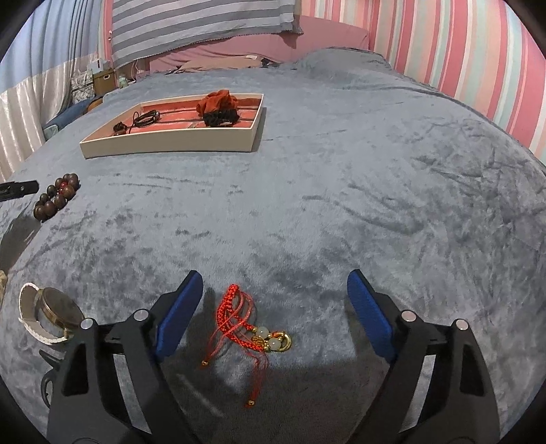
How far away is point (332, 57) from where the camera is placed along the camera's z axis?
111.0 centimetres

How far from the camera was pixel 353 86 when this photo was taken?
2.025 ft

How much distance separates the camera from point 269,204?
7.69 inches

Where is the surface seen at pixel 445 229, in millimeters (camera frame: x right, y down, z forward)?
(193, 13, 176)

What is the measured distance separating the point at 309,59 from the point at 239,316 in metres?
1.656

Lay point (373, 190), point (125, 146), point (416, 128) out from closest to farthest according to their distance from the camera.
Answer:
point (373, 190) < point (125, 146) < point (416, 128)

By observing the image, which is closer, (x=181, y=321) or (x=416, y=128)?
(x=181, y=321)

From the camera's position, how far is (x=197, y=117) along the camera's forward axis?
38.0 cm

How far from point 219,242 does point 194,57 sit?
6.308ft

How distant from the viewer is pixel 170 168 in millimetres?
235

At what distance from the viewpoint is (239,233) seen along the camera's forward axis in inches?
6.68

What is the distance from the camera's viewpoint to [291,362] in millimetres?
104

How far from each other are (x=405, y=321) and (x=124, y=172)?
316 mm

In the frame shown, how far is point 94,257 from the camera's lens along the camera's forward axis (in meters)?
0.133

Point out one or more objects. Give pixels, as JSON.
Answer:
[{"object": "white strap", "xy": [40, 331]}, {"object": "gold ring", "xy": [288, 342]}]

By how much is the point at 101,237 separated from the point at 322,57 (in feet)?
5.188

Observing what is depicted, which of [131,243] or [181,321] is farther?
[131,243]

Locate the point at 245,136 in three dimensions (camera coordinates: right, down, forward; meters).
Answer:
(-0.035, -0.104, 0.256)
